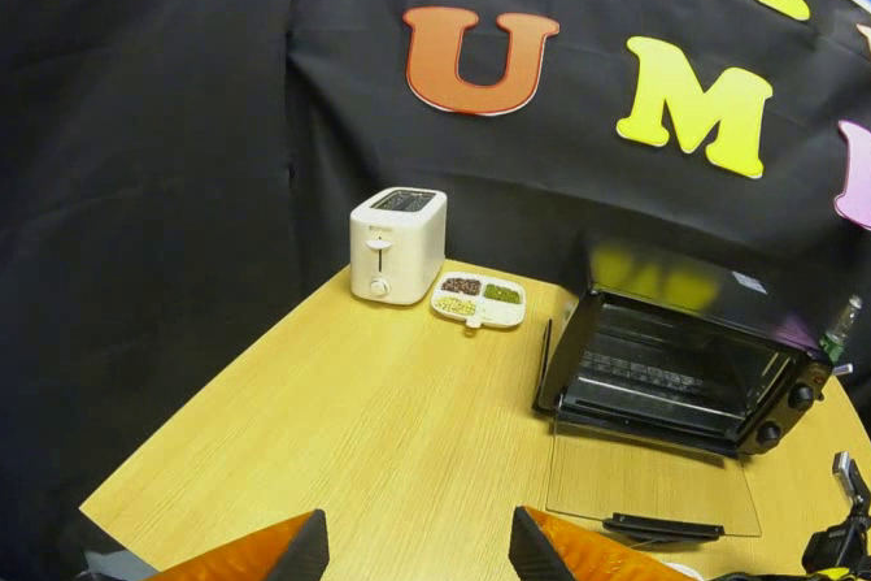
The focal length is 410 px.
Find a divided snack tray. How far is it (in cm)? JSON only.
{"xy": [480, 300], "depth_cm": 63.5}
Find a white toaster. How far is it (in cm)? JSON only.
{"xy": [397, 243], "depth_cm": 55.0}
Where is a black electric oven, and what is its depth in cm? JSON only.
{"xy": [667, 367], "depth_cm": 46.3}
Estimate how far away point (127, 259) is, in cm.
55.9
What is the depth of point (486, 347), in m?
0.56
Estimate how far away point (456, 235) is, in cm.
84.5
